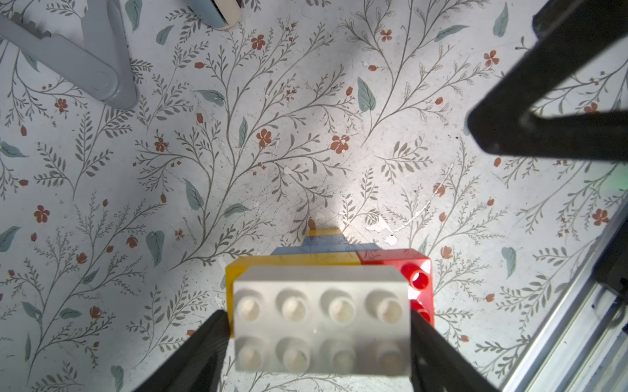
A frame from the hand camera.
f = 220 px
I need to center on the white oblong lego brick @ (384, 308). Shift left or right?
That's right.

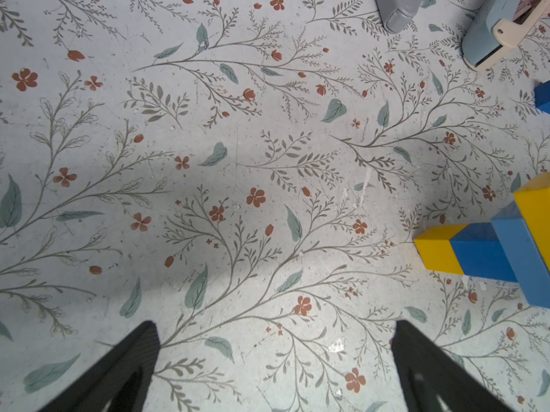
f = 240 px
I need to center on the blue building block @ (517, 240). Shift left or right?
That's right.

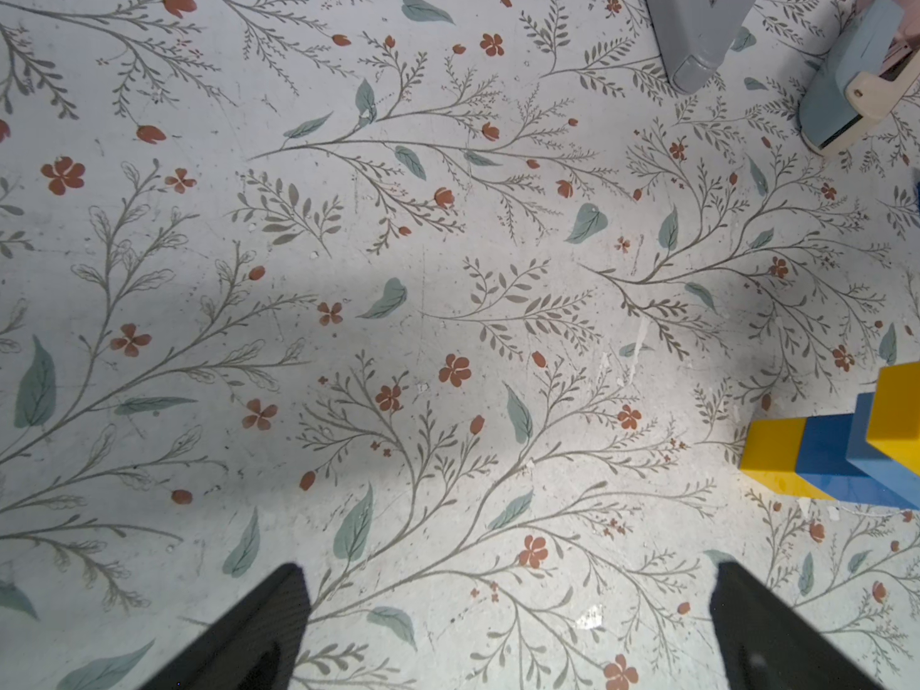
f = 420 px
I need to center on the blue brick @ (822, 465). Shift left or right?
That's right.

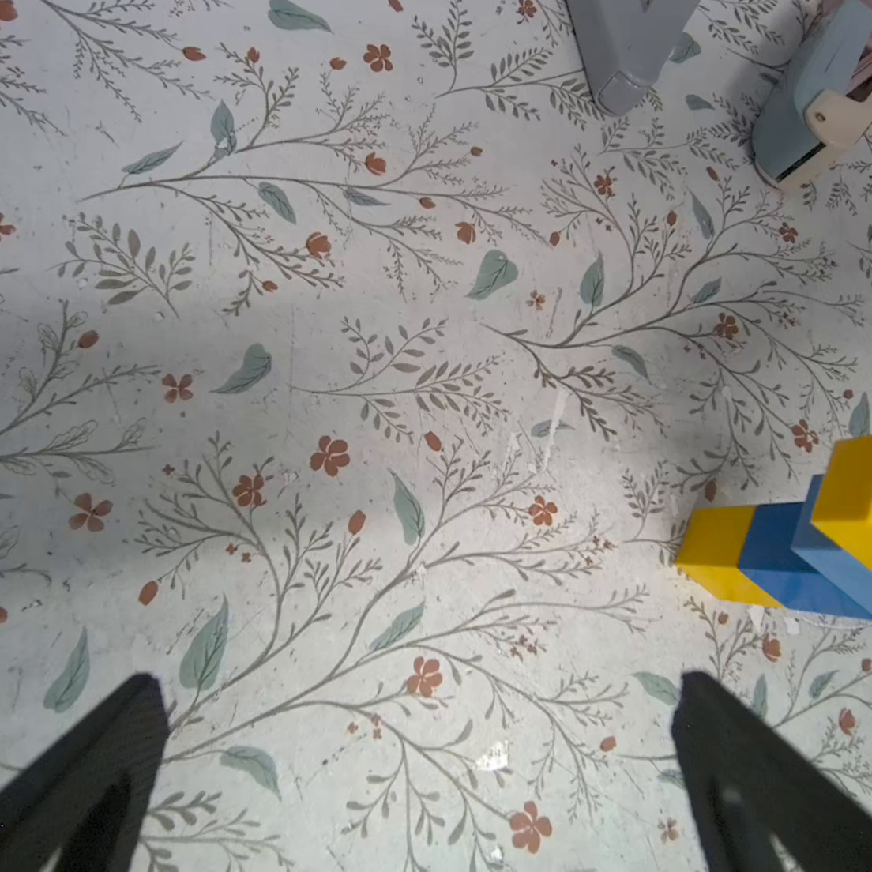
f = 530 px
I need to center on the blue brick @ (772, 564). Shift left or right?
That's right.

